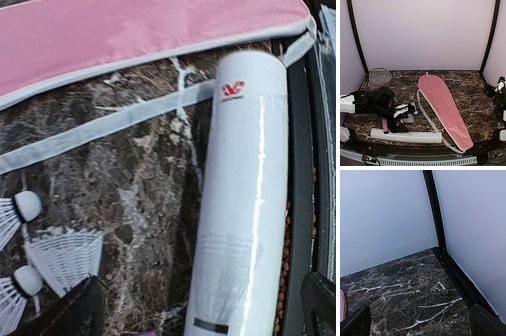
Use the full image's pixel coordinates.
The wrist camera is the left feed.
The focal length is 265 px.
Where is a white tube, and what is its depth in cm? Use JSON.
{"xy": [243, 197], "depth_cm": 17.0}
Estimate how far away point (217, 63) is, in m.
0.275
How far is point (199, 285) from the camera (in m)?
0.162
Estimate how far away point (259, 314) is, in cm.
14.7
